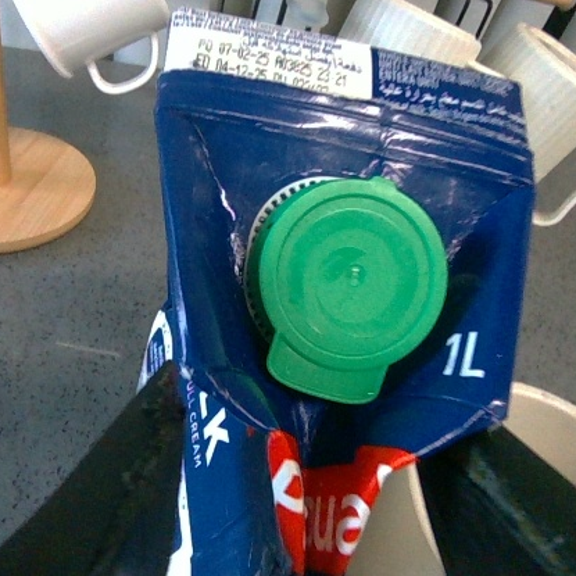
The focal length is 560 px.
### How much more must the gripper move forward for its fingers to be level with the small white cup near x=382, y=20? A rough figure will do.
10 in

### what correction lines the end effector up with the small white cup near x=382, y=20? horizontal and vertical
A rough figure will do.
right 3 in / up 1 in

